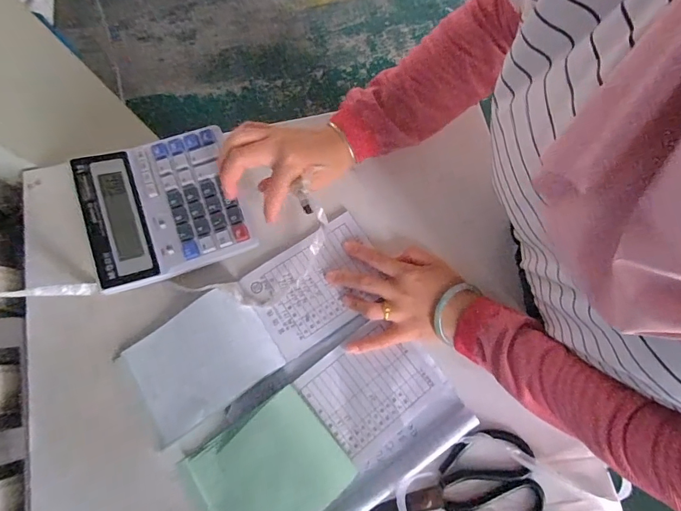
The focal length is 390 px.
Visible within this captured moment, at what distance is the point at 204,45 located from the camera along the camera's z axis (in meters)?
1.604

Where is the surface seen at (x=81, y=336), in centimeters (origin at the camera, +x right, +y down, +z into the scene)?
(-26.9, 8.6, 44.8)

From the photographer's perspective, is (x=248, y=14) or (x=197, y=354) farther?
(x=248, y=14)

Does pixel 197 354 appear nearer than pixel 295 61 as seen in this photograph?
Yes

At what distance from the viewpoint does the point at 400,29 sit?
1.521 m

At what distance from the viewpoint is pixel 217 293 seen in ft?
1.399

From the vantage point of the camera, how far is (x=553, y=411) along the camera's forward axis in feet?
1.042

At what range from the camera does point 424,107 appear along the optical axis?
1.339ft

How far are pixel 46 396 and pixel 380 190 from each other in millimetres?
413

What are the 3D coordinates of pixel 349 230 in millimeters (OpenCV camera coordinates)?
(13, -29, 455)

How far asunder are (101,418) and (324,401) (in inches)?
8.88

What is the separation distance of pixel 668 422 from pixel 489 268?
219 millimetres

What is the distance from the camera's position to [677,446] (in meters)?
0.242

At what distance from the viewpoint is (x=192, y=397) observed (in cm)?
41.4

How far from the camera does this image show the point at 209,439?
41.0 centimetres

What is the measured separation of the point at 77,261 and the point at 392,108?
375 millimetres

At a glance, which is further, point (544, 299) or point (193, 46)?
point (193, 46)

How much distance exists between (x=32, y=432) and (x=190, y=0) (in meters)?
1.762

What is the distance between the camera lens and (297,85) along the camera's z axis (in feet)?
5.002

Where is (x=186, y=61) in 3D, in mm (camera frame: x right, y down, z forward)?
(-581, -742, 1584)

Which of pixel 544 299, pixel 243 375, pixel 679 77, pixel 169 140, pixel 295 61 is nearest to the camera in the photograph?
pixel 679 77

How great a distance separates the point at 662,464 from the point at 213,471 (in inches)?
14.89

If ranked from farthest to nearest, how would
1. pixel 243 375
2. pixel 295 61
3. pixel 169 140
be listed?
pixel 295 61 → pixel 169 140 → pixel 243 375
